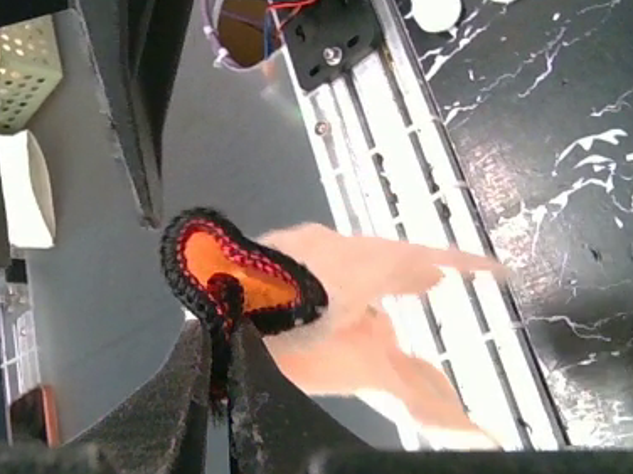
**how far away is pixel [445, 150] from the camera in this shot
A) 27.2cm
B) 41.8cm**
B

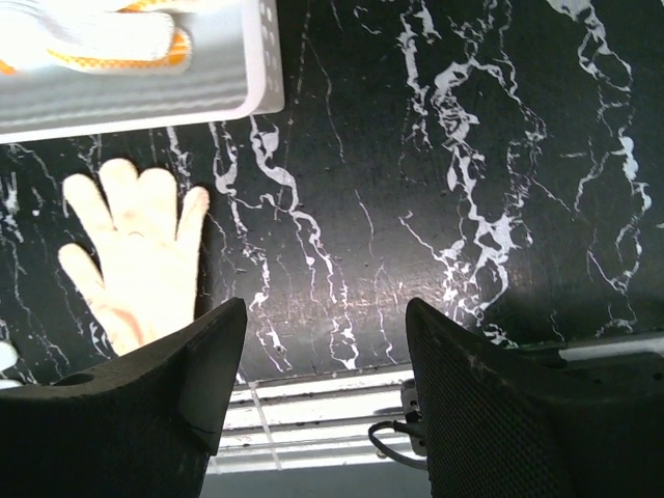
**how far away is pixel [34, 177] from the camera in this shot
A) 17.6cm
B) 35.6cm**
B

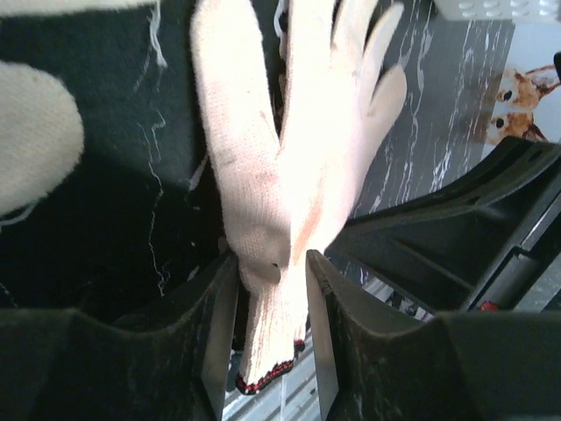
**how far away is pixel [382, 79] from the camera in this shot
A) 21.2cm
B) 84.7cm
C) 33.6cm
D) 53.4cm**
A

